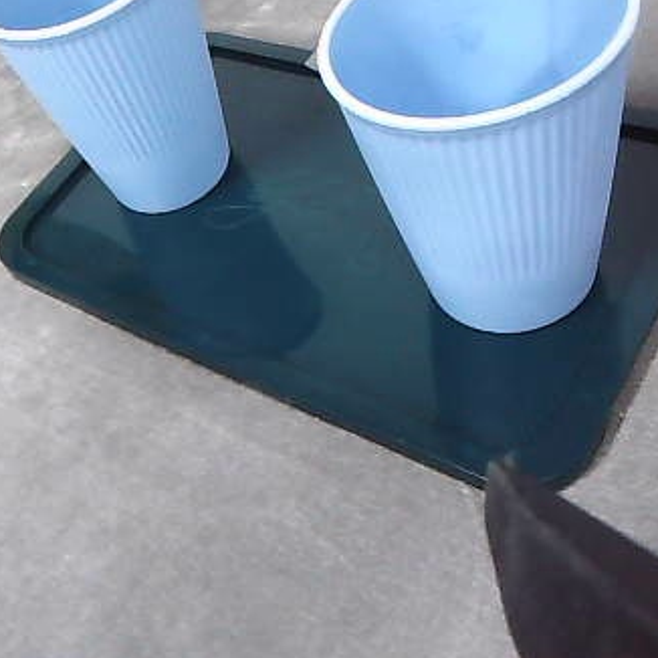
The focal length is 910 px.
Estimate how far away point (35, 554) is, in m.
0.31
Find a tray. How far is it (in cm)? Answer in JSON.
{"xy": [283, 281], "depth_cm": 34.8}
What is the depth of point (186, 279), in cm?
36.4
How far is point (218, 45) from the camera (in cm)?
44.5
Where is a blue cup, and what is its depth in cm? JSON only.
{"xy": [477, 57], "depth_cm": 28.7}
